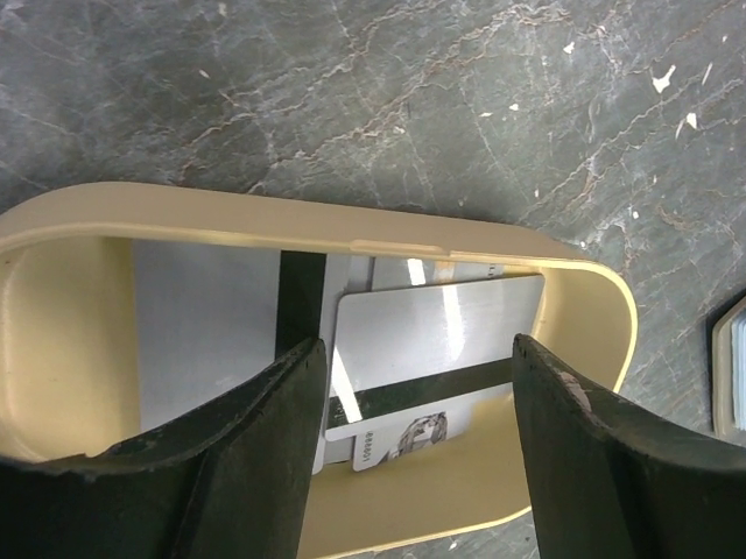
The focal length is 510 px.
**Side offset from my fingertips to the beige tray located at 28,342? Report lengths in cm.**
left: 10.0 cm

